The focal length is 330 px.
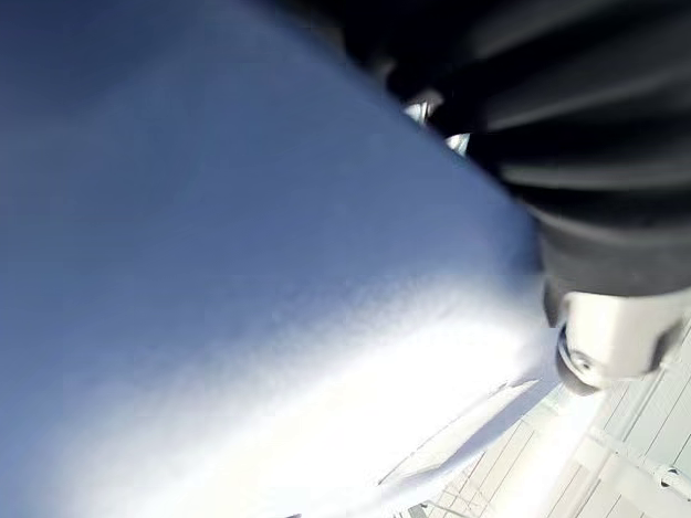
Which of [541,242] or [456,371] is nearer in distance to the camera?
[541,242]

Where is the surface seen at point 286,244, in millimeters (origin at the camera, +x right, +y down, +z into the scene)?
(-12, -3, 71)

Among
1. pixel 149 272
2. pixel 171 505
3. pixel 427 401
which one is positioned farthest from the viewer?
pixel 427 401

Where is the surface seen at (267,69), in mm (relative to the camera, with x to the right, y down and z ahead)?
(-9, -23, 42)

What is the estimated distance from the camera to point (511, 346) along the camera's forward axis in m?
0.10

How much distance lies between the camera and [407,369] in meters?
0.08

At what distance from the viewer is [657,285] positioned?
62mm

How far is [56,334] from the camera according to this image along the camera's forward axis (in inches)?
2.37

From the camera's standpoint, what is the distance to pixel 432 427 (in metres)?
0.11

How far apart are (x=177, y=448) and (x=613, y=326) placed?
102 millimetres

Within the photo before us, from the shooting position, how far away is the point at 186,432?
0.09 meters

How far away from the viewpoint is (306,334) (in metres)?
0.08

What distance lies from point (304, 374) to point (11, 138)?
0.235 ft

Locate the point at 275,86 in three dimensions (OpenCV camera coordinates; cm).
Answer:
(-0.9, -2.1, 4.3)

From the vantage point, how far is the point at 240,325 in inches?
3.04

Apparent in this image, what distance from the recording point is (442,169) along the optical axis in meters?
0.06

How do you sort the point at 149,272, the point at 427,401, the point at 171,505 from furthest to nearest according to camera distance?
the point at 427,401, the point at 171,505, the point at 149,272

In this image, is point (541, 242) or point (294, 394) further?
point (294, 394)

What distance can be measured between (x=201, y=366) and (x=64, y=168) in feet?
0.12

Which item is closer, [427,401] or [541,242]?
[541,242]

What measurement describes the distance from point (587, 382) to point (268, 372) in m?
0.10

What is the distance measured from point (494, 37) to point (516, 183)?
0.085 ft
